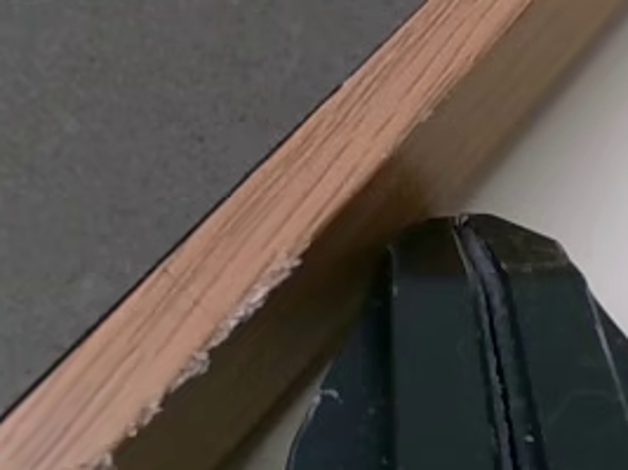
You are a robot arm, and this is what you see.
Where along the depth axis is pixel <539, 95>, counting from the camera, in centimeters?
10.3 centimeters.

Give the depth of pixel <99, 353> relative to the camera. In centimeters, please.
7.7 centimeters.

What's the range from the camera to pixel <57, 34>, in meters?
0.098 meters.

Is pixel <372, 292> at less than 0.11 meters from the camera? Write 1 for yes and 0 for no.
1

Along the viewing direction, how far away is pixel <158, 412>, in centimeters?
7.3 centimeters.

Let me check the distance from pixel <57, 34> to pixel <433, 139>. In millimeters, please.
41 millimeters.

